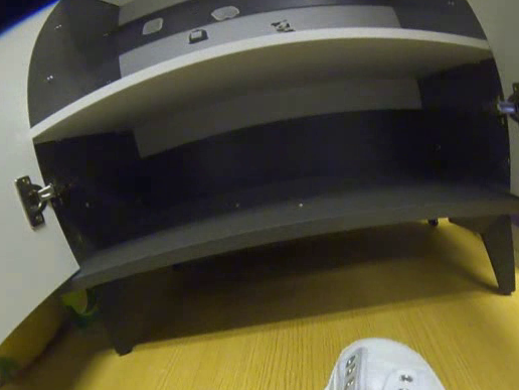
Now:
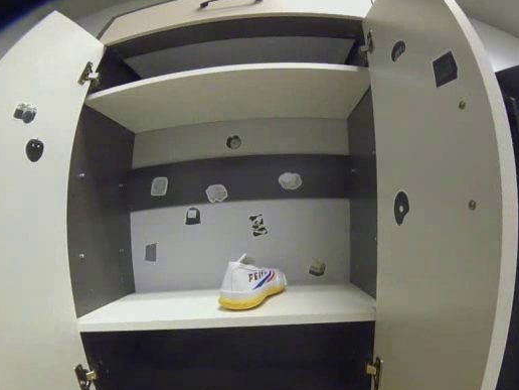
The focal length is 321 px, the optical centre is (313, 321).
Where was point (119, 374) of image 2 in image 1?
[103, 211]
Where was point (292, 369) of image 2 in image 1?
[360, 170]
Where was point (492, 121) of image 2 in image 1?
out of view
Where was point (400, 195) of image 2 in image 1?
out of view
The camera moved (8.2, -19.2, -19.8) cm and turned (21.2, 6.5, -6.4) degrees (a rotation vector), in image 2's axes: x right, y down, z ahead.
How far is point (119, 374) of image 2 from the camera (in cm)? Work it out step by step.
In image 1: (103, 211)
Lens distortion: too large to triangulate
Depth ~ 55.8 cm
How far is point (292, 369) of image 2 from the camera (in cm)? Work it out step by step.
In image 1: (360, 170)
Lens distortion: too large to triangulate
Depth ~ 68.7 cm
